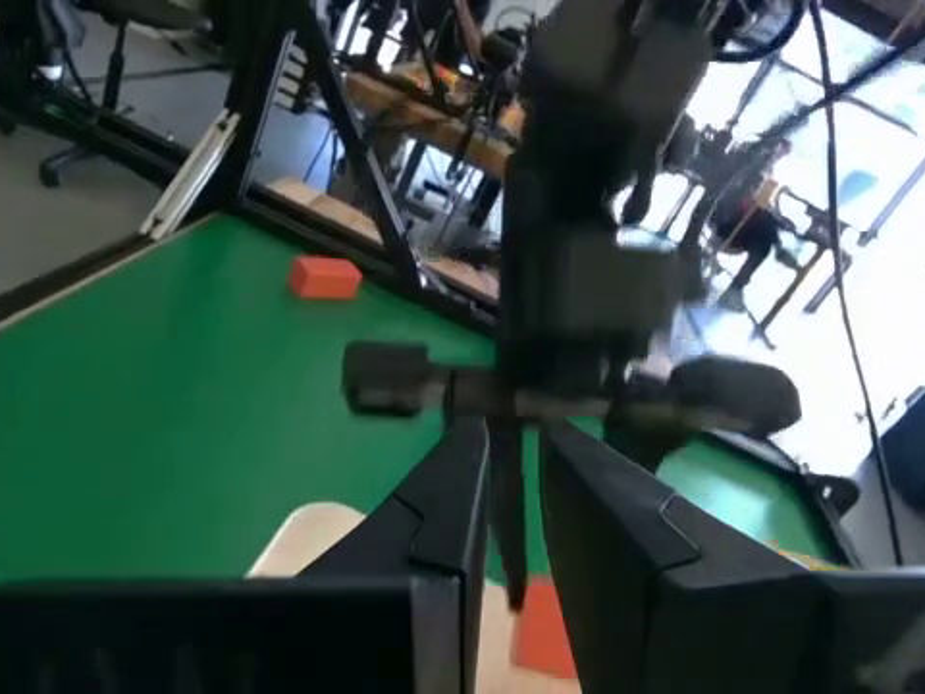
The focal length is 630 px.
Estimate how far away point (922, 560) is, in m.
2.526
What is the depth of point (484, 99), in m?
1.664
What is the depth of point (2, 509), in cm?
30.6
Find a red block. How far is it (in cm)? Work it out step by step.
Location: (326, 278)
Endpoints: (292, 275), (359, 281)
Size in pixels = sqrt((359 - 292)^2 + (281 - 275)^2) = 67 px
Actual size: about 6.2 cm
Distance = focal length * actual size / size in pixels = 630 * 6.2 / 67 = 58.3 cm
